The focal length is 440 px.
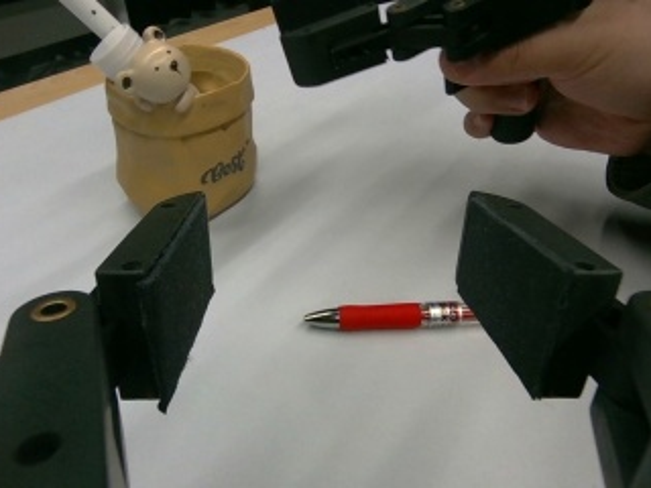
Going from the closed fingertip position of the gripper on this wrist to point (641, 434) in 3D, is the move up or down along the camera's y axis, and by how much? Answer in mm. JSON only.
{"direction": "down", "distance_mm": 26}

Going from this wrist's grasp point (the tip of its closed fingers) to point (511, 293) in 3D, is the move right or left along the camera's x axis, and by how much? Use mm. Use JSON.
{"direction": "right", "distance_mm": 33}

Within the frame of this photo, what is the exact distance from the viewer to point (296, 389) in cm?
18.9

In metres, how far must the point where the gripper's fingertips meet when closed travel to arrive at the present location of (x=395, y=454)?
0.10

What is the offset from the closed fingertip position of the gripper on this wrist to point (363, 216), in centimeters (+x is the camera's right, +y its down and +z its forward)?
(1.8, -1.9, 16.1)

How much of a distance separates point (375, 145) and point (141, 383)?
281 mm

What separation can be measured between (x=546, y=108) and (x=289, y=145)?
0.555ft

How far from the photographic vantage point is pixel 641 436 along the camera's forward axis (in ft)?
0.22

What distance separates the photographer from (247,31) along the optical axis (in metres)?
0.55

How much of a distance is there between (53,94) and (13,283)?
0.27 metres

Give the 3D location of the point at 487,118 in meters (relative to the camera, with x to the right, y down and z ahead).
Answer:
(0.089, -0.069, 0.247)

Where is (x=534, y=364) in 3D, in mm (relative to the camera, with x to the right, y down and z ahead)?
(40, 23, 86)

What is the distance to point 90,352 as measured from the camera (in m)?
0.06

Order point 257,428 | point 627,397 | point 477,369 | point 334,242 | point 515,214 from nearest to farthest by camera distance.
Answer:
point 627,397 < point 515,214 < point 257,428 < point 477,369 < point 334,242

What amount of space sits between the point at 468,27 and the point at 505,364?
0.466 feet

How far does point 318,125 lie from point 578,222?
0.20 metres

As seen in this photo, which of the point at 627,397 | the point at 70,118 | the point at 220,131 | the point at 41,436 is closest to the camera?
the point at 41,436

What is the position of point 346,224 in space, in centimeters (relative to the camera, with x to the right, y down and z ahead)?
(1.3, -1.2, 26.6)

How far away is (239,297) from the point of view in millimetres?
224

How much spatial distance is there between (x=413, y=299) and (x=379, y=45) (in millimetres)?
121

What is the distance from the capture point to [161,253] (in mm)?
80

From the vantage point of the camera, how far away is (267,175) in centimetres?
30.0

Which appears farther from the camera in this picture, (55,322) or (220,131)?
(220,131)

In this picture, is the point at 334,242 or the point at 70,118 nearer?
the point at 334,242

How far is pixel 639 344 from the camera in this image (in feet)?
0.22

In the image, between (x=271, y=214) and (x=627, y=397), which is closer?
(x=627, y=397)

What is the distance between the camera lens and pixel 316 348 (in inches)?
8.03
